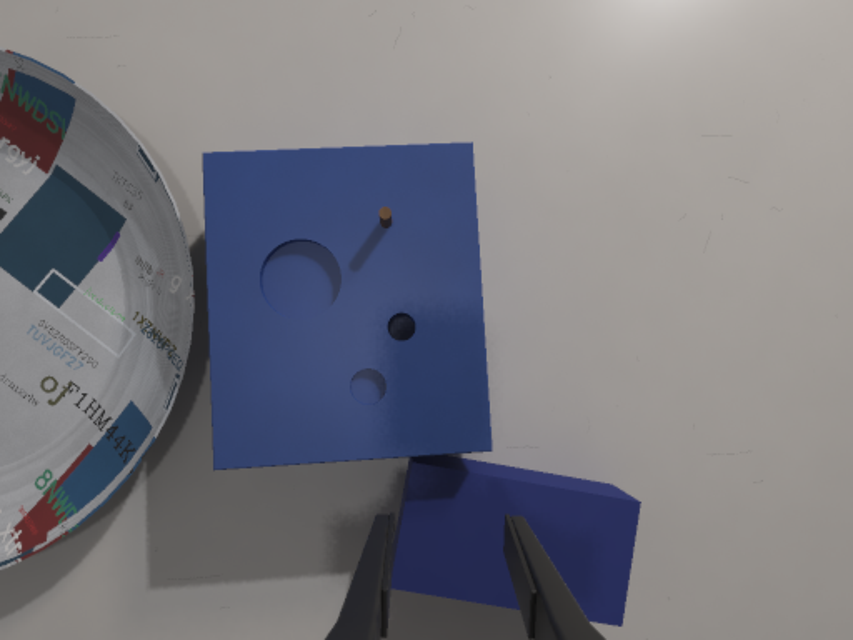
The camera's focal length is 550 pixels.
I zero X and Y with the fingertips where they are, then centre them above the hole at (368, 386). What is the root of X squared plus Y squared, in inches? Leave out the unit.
1.7
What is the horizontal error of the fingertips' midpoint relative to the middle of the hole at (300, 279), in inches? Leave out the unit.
3.6
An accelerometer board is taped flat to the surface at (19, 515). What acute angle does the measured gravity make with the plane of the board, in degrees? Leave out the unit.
63
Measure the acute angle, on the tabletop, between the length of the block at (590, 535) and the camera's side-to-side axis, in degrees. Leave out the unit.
10
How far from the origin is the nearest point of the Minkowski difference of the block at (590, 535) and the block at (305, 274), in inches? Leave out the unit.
0.2
